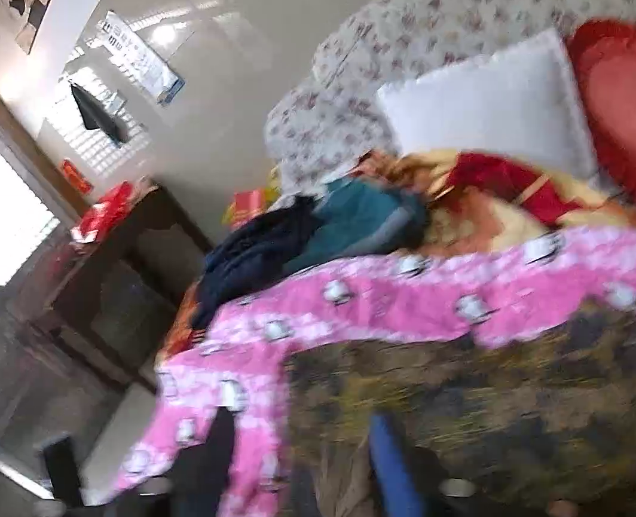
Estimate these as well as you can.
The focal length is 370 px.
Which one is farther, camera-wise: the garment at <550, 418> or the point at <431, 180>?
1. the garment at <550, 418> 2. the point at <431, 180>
2. the point at <431, 180>
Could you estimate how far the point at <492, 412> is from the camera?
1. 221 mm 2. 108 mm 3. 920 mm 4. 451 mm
1. 221 mm
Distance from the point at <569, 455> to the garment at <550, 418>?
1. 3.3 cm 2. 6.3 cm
1. 3.3 cm
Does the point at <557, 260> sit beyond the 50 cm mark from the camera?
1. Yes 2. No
2. No
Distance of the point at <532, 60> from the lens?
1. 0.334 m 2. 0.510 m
2. 0.510 m
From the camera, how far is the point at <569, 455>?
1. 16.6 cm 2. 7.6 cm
1. 16.6 cm
